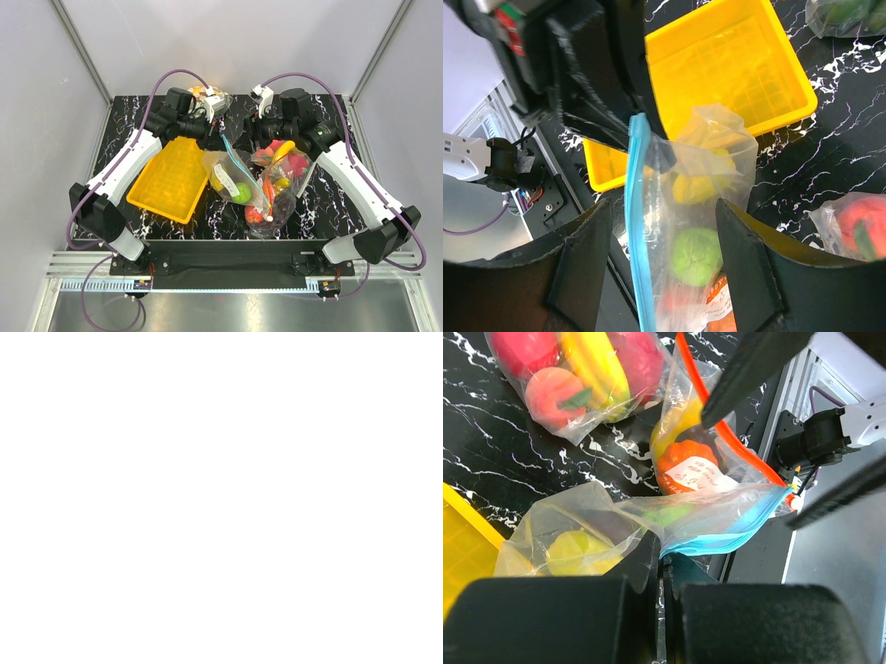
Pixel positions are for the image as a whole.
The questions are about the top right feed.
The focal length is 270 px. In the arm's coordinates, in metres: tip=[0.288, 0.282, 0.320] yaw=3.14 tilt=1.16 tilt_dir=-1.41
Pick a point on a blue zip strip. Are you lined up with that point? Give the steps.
Blue zip strip: at (638, 263)
Where the gripper would land if lowered vertically: (735, 227)
Offset right in the image ≈ -0.033 m
Offset up in the image ≈ -0.034 m
Image right, in the arm's axes = (cos(yaw), sin(yaw)) = (cos(3.14), sin(3.14)) = (-1.000, 0.002)
Image up, in the arm's axes = (-sin(yaw), cos(yaw)) = (-0.002, -1.000)
Move = offset right * image right + offset up * image up = -0.033 * (-1.000, 0.002) + (-0.034) * (-0.002, -1.000) = (0.033, 0.034) m
Target = tip + move = (0.288, 0.282) + (0.033, 0.034) = (0.321, 0.316) m
Distance to move = sqrt(0.033^2 + 0.034^2) = 0.047 m
Lined up (within 0.02 m)? 0.047 >= 0.02, so no
